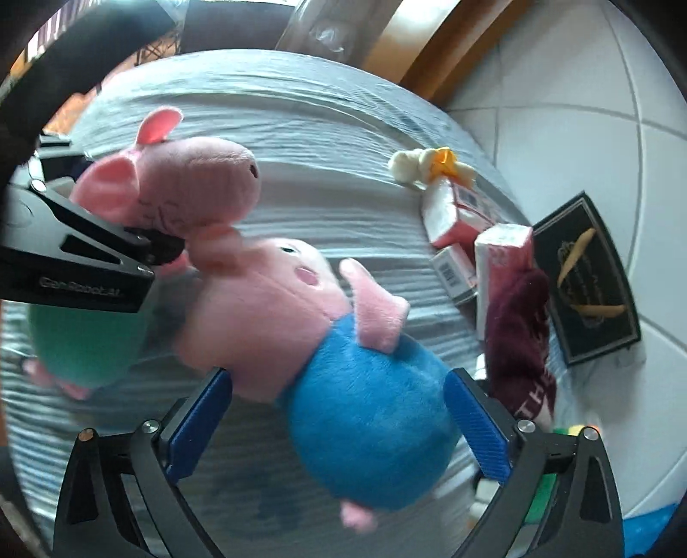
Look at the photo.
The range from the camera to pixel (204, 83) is 268 mm.
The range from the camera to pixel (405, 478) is 88 mm.
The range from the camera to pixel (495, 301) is 187 mm.
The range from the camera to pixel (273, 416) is 160 mm.
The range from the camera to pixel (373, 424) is 93 mm.
